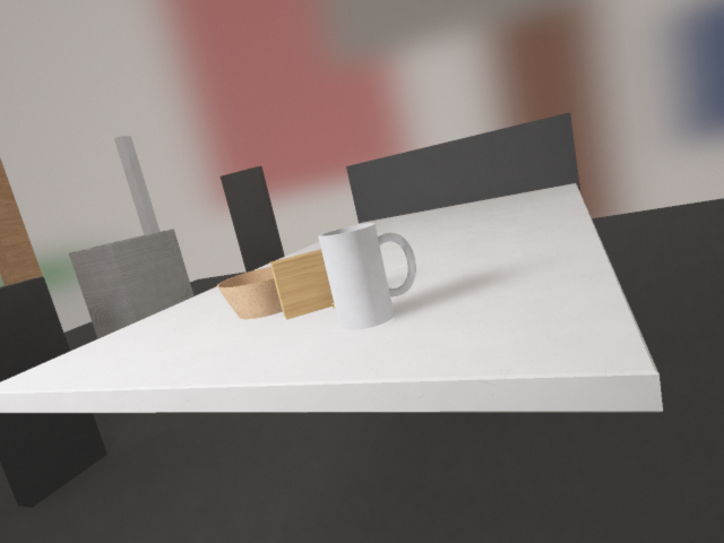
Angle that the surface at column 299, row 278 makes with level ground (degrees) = 90 deg
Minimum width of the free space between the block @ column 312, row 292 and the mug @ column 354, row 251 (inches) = 2.9 inches
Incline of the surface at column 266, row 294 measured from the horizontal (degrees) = 71 deg
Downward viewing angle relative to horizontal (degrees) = 11 deg
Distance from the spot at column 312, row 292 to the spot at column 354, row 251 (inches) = 6.1 inches
